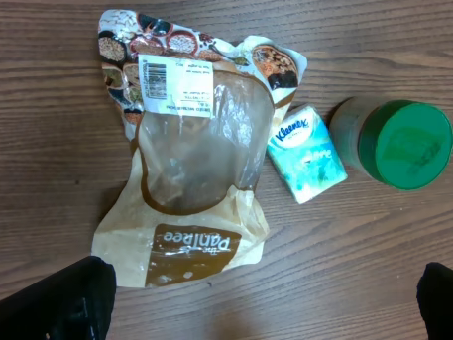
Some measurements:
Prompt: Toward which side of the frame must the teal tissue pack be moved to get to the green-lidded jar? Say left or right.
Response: right

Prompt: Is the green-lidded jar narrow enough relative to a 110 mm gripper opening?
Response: Yes

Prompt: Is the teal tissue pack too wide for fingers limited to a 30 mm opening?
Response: Yes

